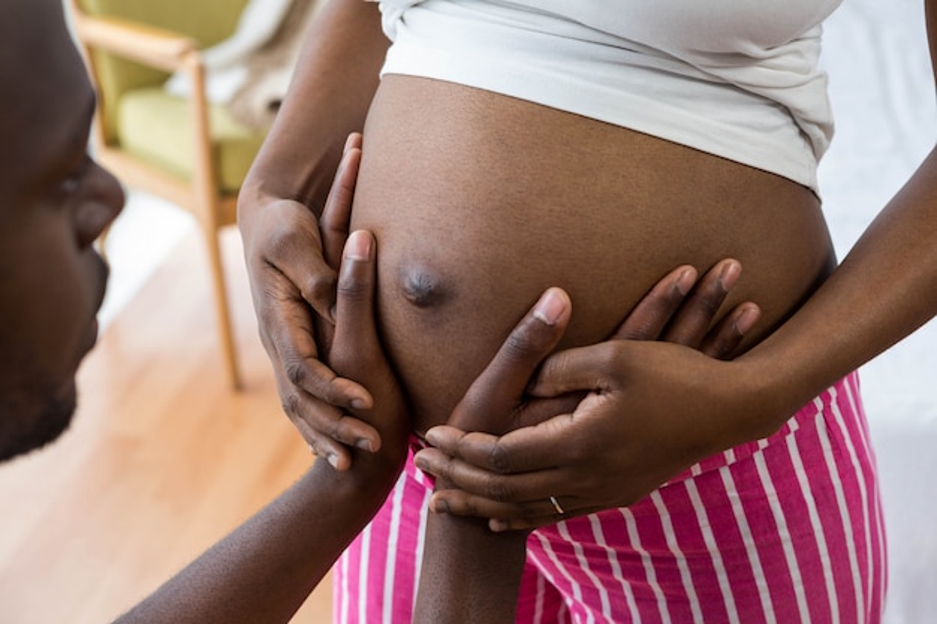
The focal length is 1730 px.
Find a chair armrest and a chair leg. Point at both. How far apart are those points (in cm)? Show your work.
Chair armrest: pixel (138, 42), depth ≈ 448.8 cm
Chair leg: pixel (222, 307), depth ≈ 474.7 cm
Offset in the image plane ≈ 70.9 cm
Depth offset = 474.7 − 448.8 = 25.9 cm
Total distance = √(offset in the image plane² + depth offset²) = √(70.9² + 25.9²) = 75.5 cm
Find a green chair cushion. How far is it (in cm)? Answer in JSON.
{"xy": [174, 135], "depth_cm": 464.8}
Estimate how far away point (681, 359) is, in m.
2.411
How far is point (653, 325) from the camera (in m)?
2.465
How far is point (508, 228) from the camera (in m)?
2.486
